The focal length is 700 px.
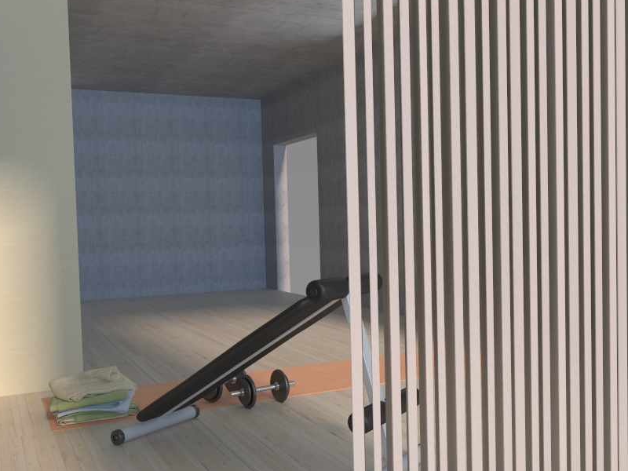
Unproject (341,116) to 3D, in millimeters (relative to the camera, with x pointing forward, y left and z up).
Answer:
(7982, -311, 1357)

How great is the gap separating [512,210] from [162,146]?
29.5ft

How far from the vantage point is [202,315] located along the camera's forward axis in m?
7.32

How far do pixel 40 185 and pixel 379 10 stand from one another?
11.5 ft

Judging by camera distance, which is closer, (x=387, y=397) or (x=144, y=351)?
(x=387, y=397)

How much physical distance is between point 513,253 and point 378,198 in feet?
20.3

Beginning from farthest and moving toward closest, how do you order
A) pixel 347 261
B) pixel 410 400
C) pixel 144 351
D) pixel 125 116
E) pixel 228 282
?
pixel 228 282
pixel 125 116
pixel 347 261
pixel 144 351
pixel 410 400

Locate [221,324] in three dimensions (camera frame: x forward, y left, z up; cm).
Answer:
(665, 88, -85)

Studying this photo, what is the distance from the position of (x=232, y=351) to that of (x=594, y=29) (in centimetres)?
192

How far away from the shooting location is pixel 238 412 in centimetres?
352

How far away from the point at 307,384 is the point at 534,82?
3.19m

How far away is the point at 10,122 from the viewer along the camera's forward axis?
405cm

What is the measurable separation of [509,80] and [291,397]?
294cm

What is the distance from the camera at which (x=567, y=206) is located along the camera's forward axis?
1157 mm

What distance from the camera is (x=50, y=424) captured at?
3405 millimetres

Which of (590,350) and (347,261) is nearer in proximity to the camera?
(590,350)

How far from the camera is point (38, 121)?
13.5ft

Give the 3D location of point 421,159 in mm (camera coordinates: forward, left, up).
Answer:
(1030, -160, 112)

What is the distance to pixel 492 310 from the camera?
1084 millimetres

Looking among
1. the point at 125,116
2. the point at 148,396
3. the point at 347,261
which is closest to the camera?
the point at 148,396

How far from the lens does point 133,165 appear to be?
9.51 m

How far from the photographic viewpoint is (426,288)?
103cm

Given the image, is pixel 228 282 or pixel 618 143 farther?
pixel 228 282
